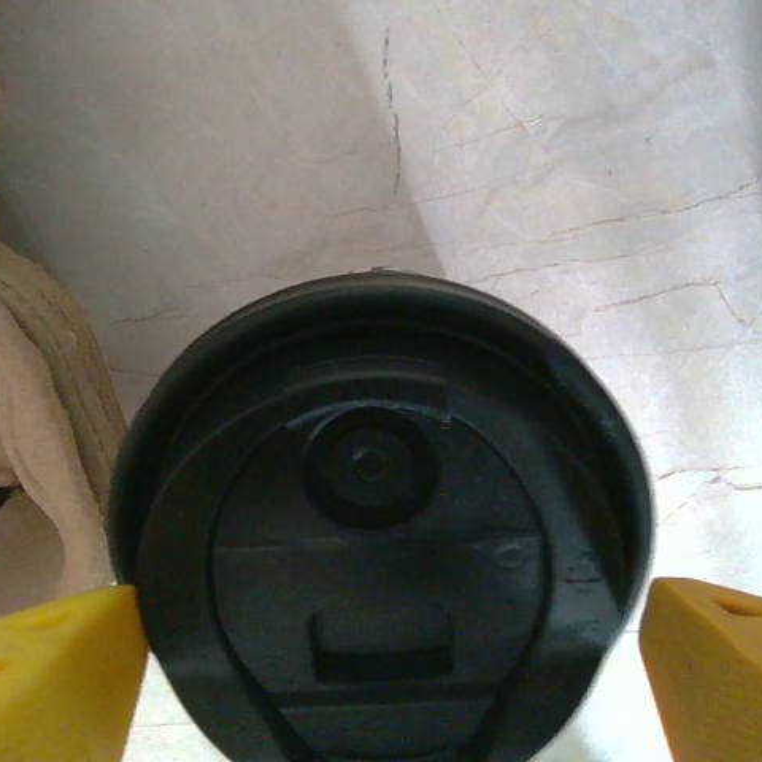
(1) image from the wrist: is it up or down to get on the takeout coffee
Solution: It has to go up to point at the takeout coffee.
(2) Please tell me the depth of the takeout coffee as seen from the camera.
Solution: 0.087 meters from the camera.
